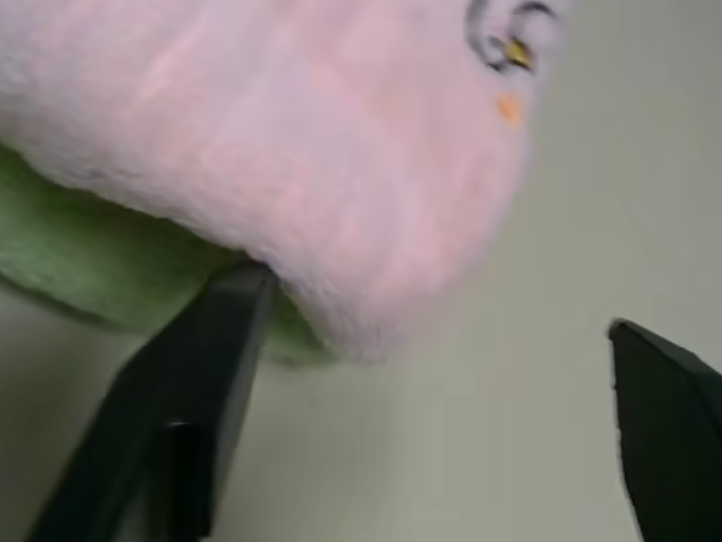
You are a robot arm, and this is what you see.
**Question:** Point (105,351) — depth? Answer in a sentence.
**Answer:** The depth is 17.3 centimetres.

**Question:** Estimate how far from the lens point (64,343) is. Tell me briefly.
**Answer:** Roughly 16.8 centimetres.

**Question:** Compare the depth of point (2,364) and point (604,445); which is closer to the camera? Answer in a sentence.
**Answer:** The closer one is point (2,364).

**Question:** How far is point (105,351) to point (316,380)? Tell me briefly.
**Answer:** Looks like 6.7 centimetres.

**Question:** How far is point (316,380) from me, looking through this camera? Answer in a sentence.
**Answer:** It's roughly 21.0 centimetres from the lens.

